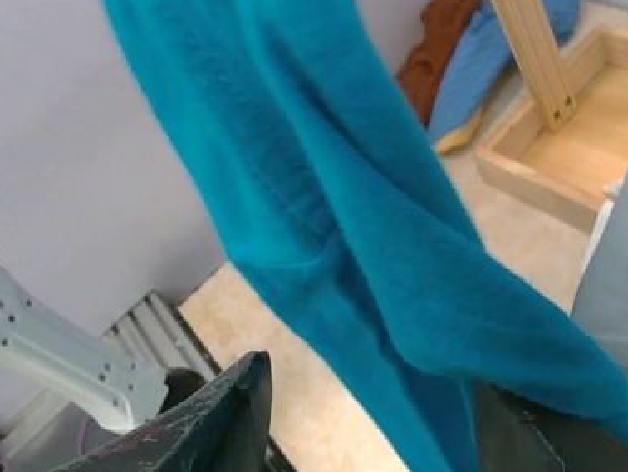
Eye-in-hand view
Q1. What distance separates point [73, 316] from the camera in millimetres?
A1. 921 mm.

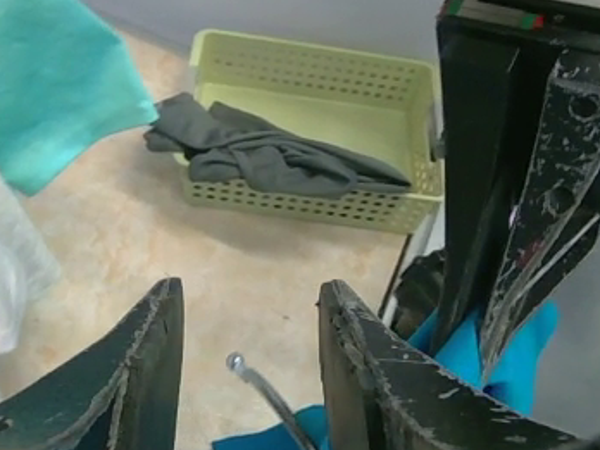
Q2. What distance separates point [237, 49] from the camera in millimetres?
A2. 815 mm.

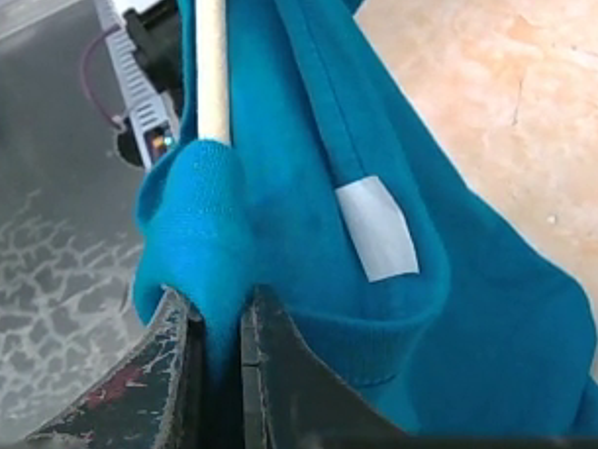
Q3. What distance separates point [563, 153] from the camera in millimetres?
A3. 654 mm.

